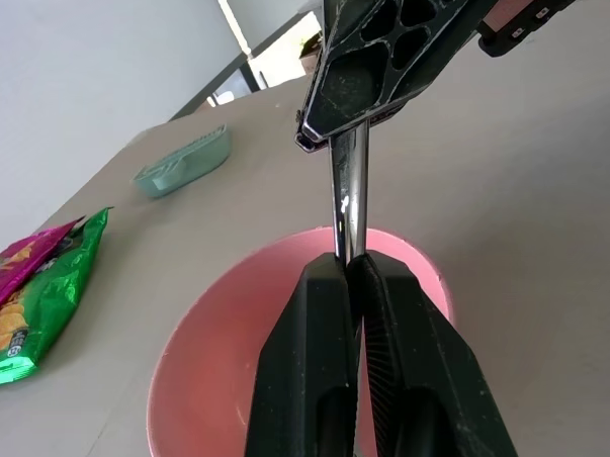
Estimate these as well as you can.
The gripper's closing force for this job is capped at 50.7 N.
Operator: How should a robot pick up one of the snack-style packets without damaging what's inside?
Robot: Grip it gently by its sealed edge.
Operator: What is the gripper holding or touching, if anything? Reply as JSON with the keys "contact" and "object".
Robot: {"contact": true, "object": "shiny metal utensil handle"}
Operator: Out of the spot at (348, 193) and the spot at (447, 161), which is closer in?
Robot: It looks like the spot at (348, 193) is nearer.
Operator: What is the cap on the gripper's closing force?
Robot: The closing force is capped at 50.7 N.
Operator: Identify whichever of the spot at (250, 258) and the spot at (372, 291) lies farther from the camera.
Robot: The spot at (250, 258) is more distant.
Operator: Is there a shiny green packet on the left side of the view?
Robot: Yes, there is.
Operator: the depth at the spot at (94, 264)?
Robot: 16.5in from the camera.
